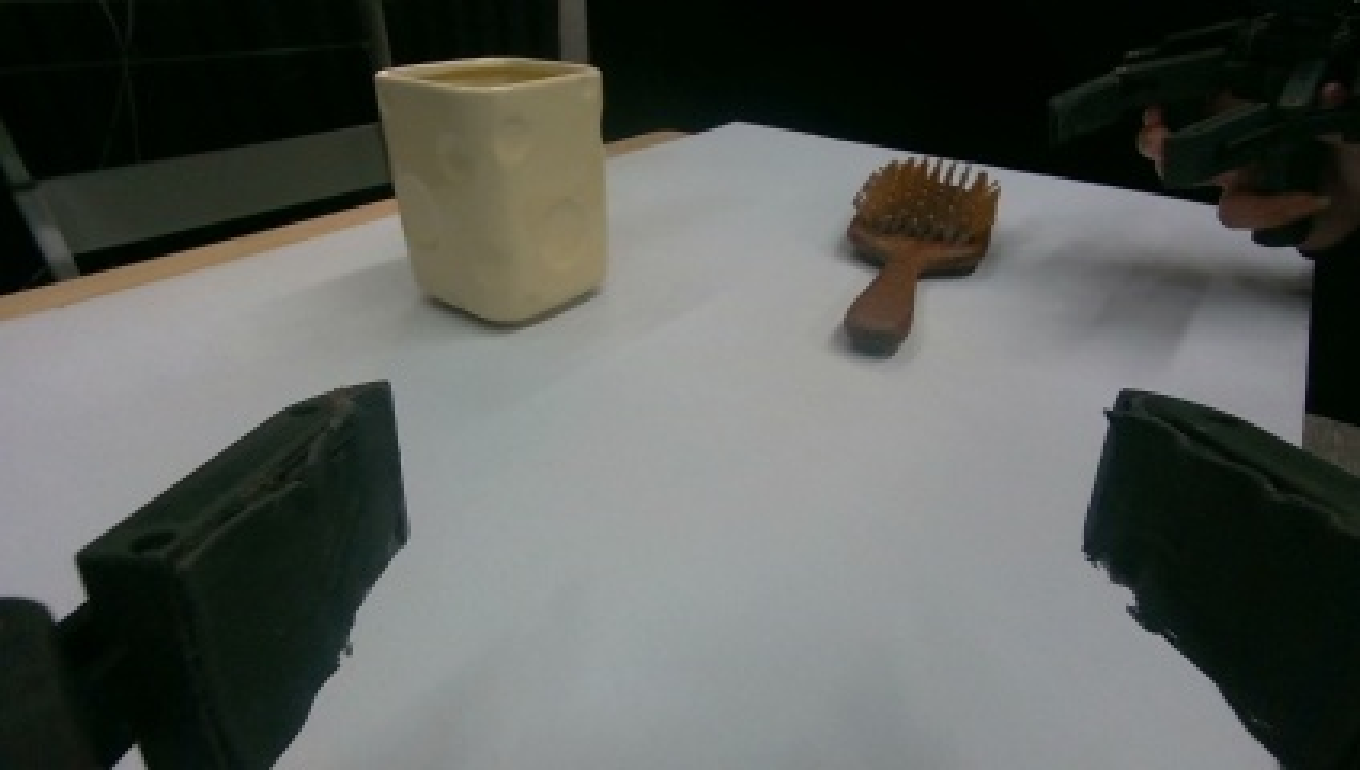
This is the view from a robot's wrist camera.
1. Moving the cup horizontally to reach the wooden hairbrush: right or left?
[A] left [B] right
B
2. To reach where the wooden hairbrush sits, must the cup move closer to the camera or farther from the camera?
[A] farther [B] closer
A
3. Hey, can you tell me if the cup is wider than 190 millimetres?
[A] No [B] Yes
A
